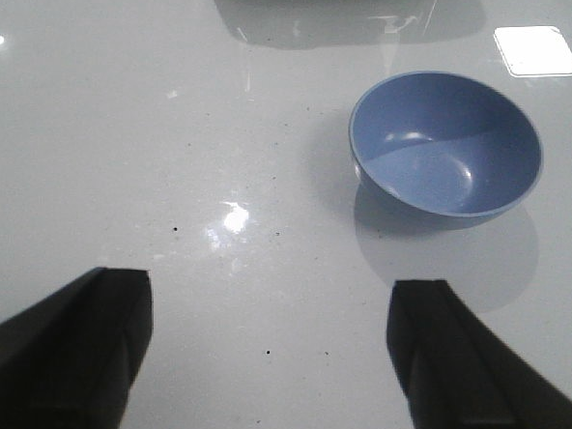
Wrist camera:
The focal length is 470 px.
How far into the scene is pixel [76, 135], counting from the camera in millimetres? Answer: ~405 mm
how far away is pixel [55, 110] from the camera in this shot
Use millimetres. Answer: ~419 mm
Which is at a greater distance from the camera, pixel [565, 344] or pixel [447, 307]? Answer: Pixel [565, 344]
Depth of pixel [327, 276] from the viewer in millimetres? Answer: ~341 mm
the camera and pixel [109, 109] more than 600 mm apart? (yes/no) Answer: No
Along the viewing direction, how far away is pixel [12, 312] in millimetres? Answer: ~325 mm
